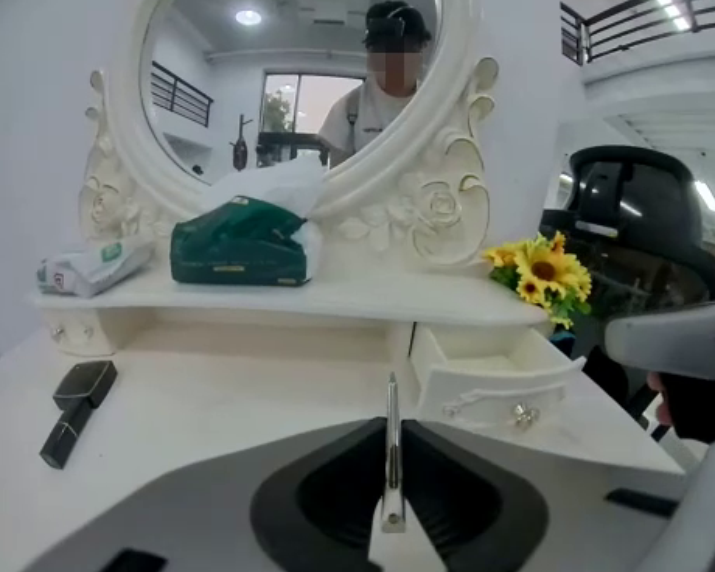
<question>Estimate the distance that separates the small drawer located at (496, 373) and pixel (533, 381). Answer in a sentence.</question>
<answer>My estimate is 1.5 inches.</answer>
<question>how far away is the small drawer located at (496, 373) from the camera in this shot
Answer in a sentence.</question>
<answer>It's about 5.8 inches away.</answer>
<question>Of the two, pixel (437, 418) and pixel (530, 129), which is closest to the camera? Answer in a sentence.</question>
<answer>The closer one is pixel (437, 418).</answer>
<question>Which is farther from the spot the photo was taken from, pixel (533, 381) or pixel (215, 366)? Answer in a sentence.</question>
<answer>Pixel (215, 366), it's more distant.</answer>
